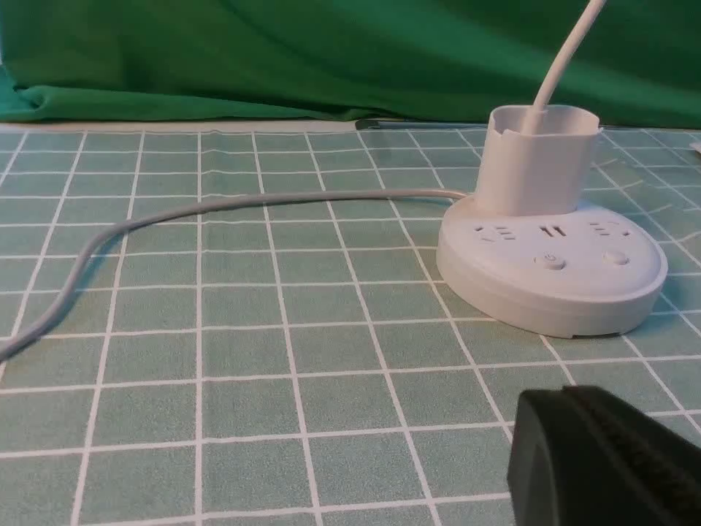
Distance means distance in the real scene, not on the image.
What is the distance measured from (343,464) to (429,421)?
0.163ft

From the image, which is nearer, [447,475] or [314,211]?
[447,475]

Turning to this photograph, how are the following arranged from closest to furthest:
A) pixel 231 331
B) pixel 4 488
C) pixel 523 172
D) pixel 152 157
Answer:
pixel 4 488
pixel 231 331
pixel 523 172
pixel 152 157

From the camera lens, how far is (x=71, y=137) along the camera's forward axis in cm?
54.8

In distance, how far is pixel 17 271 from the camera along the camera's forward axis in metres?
0.38

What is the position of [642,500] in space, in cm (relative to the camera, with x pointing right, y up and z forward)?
(3.8, -3.1, 8.9)

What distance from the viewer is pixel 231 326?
0.36 metres

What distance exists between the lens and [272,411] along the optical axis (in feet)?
1.01

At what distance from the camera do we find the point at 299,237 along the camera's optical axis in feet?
1.45

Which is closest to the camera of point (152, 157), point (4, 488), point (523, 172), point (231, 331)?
point (4, 488)

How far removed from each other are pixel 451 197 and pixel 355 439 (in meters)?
0.26

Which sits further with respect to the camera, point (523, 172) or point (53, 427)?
point (523, 172)

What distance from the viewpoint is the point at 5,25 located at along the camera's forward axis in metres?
0.58

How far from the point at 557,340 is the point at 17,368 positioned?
285mm

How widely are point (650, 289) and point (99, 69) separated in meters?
0.49

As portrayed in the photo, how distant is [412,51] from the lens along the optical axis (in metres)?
0.60

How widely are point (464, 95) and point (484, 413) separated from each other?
1.271 ft

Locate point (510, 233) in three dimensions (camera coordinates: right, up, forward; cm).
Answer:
(9.7, 1.8, 41.0)

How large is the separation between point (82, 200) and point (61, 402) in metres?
0.20

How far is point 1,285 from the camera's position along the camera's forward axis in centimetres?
37.2

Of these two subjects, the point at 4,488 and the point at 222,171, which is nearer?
the point at 4,488

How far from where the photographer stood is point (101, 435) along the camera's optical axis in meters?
0.29

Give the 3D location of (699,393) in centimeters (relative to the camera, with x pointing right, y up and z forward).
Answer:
(17.8, -6.7, 34.9)
